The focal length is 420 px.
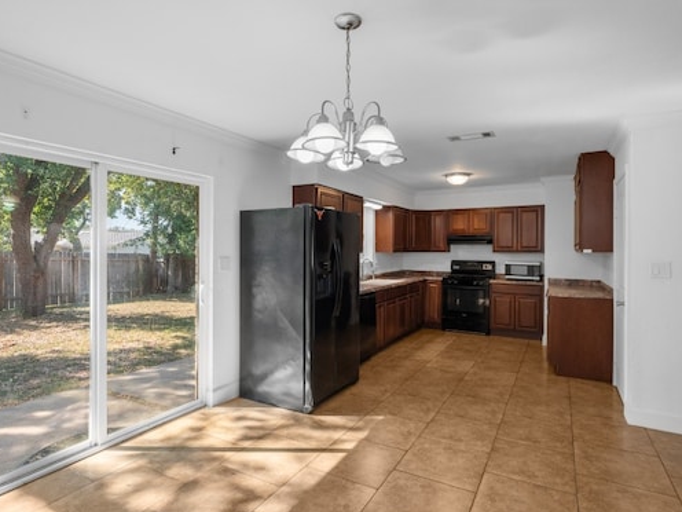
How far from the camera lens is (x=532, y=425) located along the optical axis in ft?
10.7

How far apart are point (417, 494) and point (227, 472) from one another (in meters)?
1.16

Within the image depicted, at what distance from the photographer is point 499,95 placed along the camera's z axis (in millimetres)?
2804

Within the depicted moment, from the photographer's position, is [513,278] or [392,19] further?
[513,278]

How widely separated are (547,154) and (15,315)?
4.93 metres

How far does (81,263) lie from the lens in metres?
2.88

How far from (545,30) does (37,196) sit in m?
3.06

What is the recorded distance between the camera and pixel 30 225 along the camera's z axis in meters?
2.63

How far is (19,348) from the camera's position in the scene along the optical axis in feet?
8.61

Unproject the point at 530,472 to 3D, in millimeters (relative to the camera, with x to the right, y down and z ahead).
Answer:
(1170, 1338, 2594)

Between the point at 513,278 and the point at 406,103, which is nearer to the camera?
the point at 406,103

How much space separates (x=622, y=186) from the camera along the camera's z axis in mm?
3705

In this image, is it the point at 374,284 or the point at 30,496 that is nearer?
the point at 30,496

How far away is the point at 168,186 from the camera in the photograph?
3.47 meters

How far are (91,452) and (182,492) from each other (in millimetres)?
896

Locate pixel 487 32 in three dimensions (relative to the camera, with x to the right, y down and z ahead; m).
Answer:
(0.70, -1.06, 1.96)

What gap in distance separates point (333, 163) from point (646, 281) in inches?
106

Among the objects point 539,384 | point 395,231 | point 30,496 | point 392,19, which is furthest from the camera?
point 395,231

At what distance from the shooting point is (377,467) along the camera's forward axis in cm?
267

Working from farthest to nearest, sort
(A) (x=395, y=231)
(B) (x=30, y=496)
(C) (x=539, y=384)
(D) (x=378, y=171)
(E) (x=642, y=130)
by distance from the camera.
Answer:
(A) (x=395, y=231) → (D) (x=378, y=171) → (C) (x=539, y=384) → (E) (x=642, y=130) → (B) (x=30, y=496)

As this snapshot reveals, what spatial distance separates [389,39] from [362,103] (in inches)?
39.2

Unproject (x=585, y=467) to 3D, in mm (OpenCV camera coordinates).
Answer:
(1553, 1340, 2665)

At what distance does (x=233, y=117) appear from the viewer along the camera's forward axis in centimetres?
334
